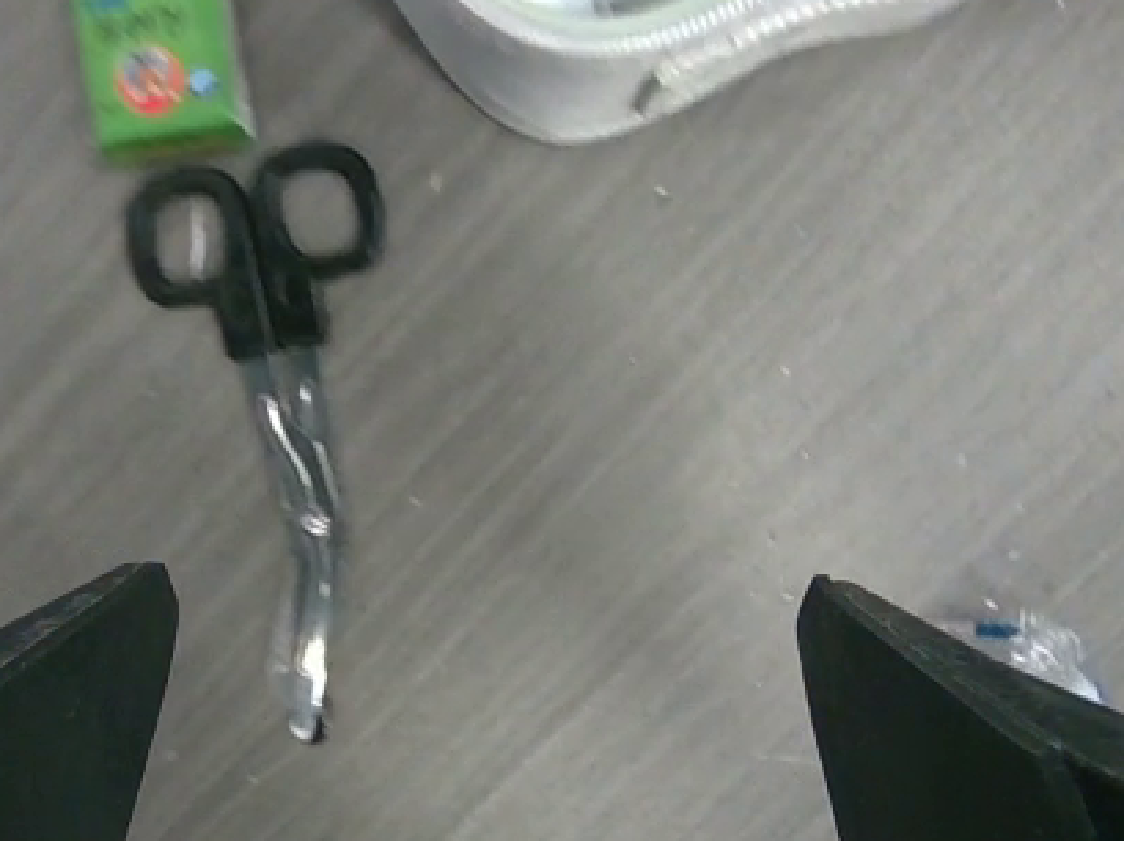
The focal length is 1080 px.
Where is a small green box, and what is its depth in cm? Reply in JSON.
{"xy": [147, 12], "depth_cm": 23.8}
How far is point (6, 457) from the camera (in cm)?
27.0
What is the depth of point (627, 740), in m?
0.274
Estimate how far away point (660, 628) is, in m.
0.270
